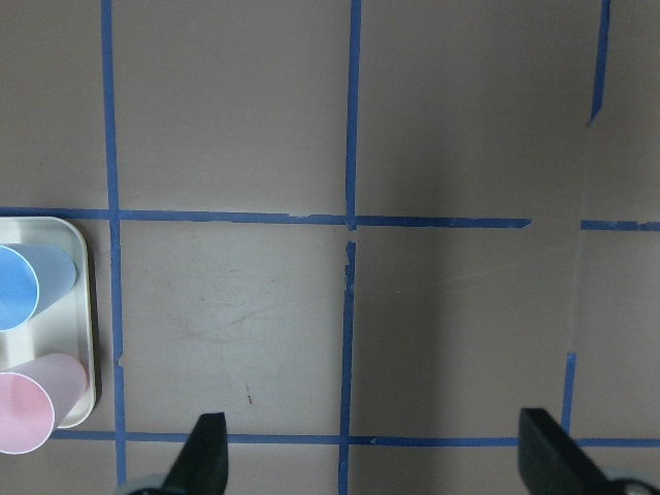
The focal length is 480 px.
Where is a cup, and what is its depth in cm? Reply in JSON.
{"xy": [42, 389], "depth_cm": 41.7}
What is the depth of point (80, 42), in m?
0.46
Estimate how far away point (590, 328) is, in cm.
50.8
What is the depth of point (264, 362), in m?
0.51
